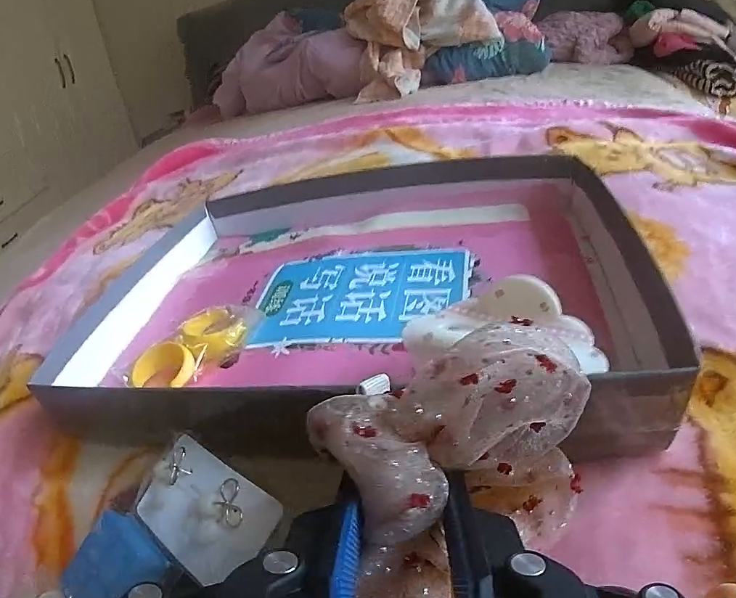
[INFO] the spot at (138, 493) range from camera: 0.146 m
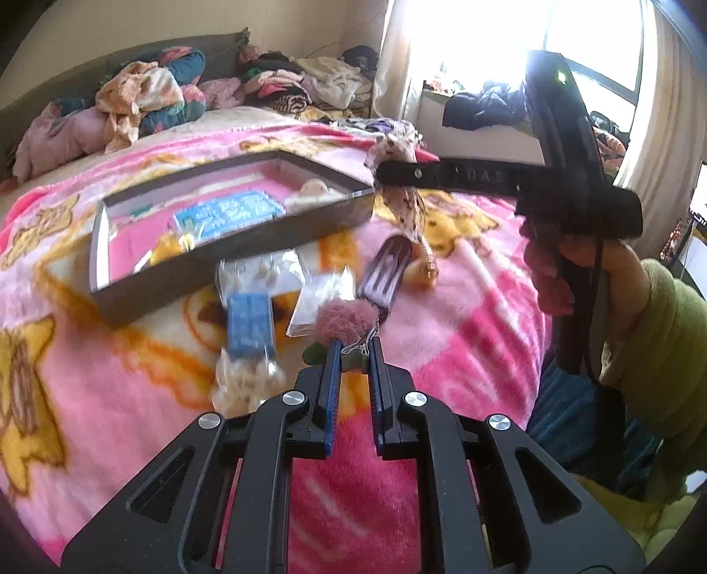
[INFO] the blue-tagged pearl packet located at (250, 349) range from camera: 0.152 m
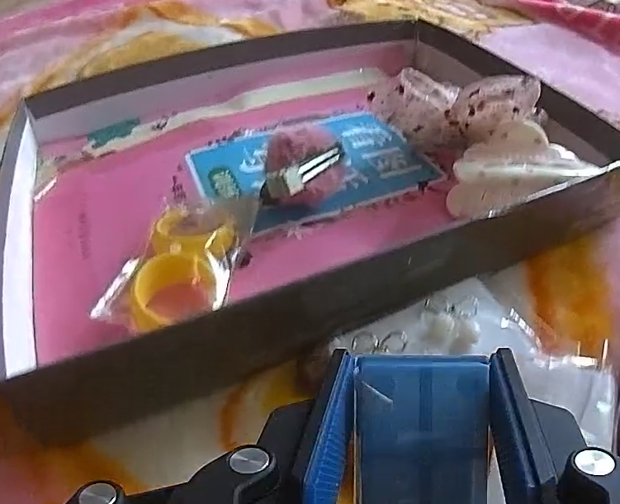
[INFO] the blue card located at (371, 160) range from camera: 0.273 m
